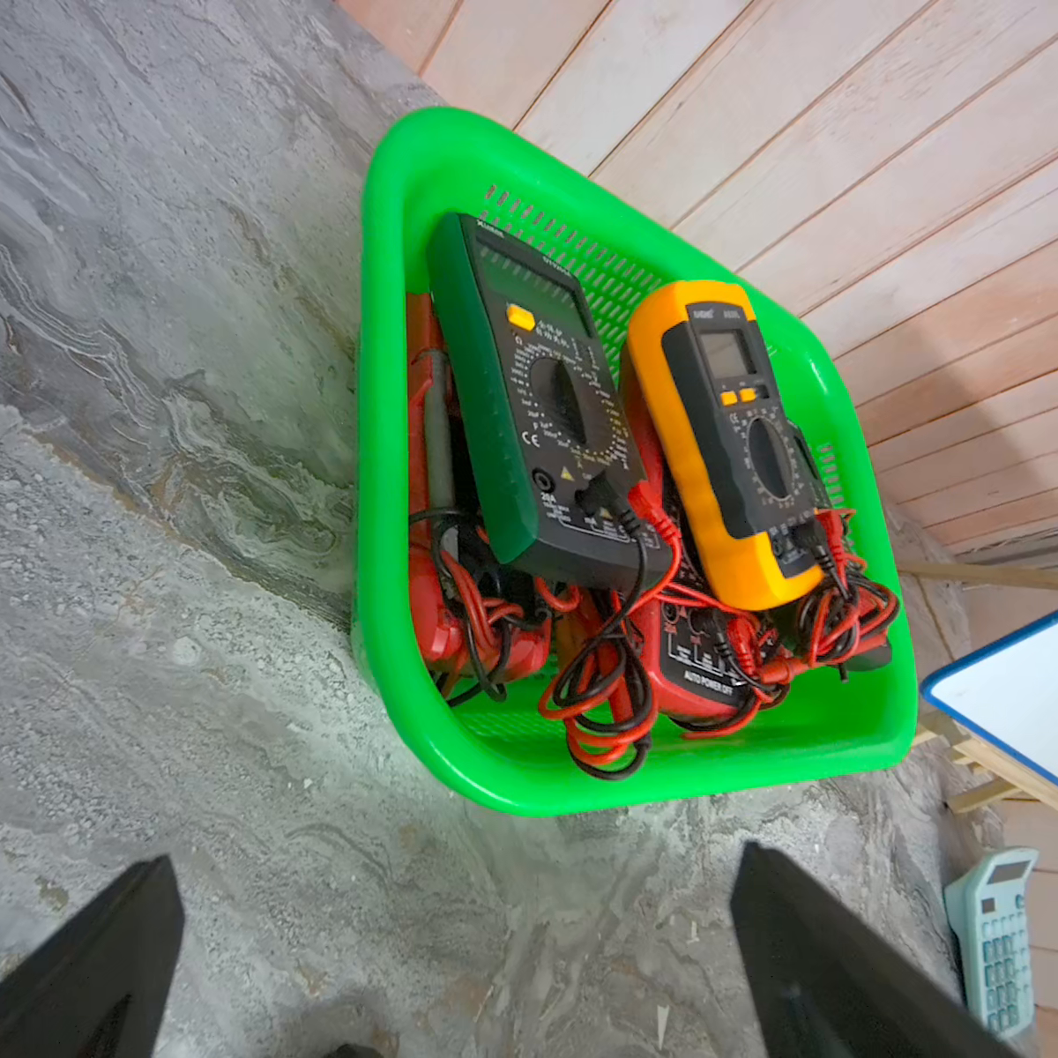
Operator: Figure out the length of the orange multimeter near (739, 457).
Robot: Roughly 13.7 centimetres
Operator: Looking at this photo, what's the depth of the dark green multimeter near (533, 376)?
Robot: Roughly 23.7 centimetres
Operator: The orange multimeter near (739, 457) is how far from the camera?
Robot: Roughly 25.2 centimetres
